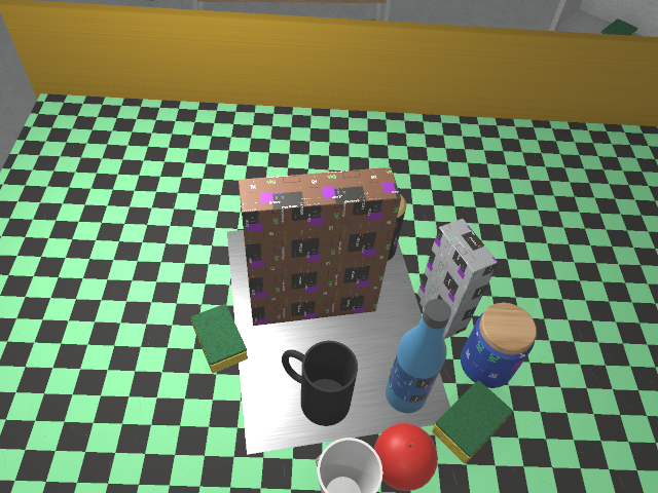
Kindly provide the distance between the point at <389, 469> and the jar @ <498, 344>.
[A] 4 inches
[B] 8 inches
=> B
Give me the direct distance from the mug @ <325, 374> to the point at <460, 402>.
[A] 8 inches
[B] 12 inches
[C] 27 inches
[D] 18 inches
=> A
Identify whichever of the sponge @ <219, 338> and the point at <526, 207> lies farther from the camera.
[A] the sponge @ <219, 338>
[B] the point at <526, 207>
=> B
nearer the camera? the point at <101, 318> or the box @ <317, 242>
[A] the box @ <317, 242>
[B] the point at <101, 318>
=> A
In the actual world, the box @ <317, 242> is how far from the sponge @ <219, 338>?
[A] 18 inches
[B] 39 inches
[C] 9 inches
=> C
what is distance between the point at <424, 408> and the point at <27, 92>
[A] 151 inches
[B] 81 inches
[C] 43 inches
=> B
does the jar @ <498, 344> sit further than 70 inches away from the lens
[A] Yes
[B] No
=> B
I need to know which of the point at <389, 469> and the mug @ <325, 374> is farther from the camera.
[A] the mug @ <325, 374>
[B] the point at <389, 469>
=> A
